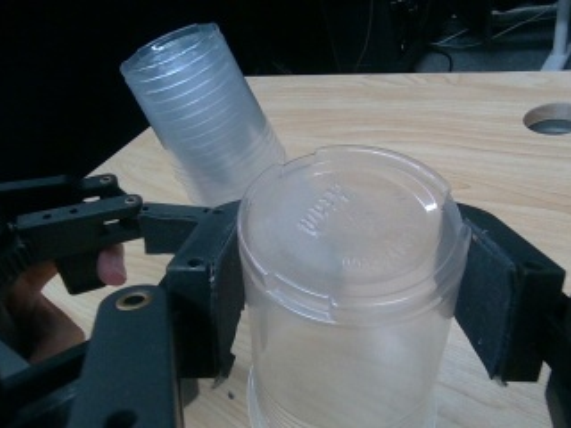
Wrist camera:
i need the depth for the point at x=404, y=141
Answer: 37.6 centimetres
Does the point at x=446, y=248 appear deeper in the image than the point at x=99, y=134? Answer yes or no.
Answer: no
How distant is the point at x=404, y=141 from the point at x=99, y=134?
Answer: 103.1 centimetres
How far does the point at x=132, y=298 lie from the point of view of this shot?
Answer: 6.7 centimetres
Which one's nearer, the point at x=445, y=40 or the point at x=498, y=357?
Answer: the point at x=498, y=357
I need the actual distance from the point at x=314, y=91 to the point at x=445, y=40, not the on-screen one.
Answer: 164.9 centimetres
